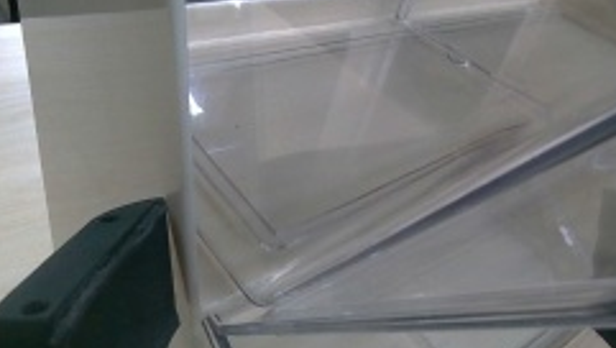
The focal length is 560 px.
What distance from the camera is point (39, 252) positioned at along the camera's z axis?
0.262 m

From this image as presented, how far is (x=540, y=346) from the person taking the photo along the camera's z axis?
0.896ft

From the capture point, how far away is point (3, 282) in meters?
0.245

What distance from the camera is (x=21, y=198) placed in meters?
0.284

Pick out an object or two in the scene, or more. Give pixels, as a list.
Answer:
- tilted clear drawer wall (601,205)

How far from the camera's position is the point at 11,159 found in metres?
0.304

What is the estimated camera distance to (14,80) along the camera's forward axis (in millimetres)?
358

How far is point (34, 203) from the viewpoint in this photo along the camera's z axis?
0.930ft
